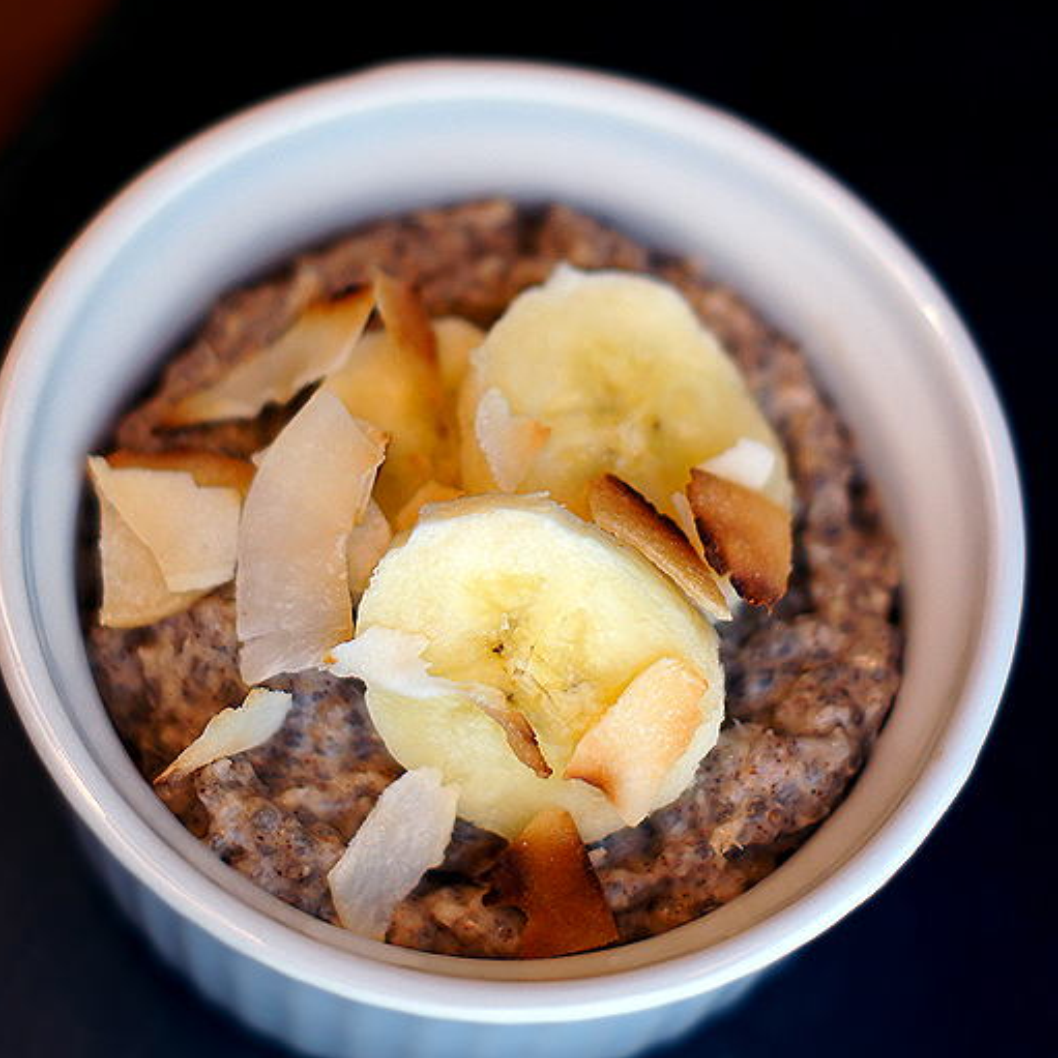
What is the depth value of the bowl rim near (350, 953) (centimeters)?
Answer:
19.3
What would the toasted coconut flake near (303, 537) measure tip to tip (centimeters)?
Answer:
2.5
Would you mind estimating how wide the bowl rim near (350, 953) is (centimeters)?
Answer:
8.5
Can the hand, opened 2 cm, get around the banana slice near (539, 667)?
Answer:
No.
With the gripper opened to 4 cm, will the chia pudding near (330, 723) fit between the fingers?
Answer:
No.
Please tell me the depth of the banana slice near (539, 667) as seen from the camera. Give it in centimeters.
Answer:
20.6
